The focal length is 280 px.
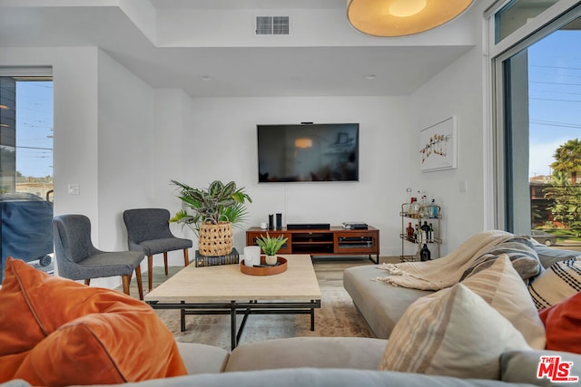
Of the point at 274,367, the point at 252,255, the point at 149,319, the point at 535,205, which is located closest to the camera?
the point at 149,319

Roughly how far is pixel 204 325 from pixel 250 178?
97.9 inches

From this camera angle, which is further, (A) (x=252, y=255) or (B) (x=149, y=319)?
(A) (x=252, y=255)

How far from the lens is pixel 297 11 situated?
2.75 meters

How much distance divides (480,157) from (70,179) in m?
4.05

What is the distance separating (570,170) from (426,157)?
1796 mm

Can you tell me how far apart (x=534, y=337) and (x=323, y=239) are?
3149 millimetres

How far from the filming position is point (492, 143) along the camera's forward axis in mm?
2672

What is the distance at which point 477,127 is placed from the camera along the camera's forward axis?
2.77m

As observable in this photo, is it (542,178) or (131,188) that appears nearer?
(542,178)

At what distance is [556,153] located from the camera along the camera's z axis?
6.88 ft

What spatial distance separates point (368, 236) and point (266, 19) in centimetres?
286

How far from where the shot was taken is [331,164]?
4.13m

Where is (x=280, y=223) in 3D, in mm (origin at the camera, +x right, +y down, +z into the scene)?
(-137, 431, 3973)

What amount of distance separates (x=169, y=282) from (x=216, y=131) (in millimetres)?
2941

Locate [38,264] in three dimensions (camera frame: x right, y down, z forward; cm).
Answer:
(-258, 72, 283)

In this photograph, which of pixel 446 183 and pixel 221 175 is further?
pixel 221 175

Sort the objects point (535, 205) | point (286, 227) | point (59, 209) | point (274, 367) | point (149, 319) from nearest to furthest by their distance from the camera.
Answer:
1. point (149, 319)
2. point (274, 367)
3. point (535, 205)
4. point (59, 209)
5. point (286, 227)

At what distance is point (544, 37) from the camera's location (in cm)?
218

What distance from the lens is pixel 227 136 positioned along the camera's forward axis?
13.9ft

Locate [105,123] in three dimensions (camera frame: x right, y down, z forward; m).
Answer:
(-1.93, -0.73, 2.88)

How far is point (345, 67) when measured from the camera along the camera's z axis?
3.22 m

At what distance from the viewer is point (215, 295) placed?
1.52m
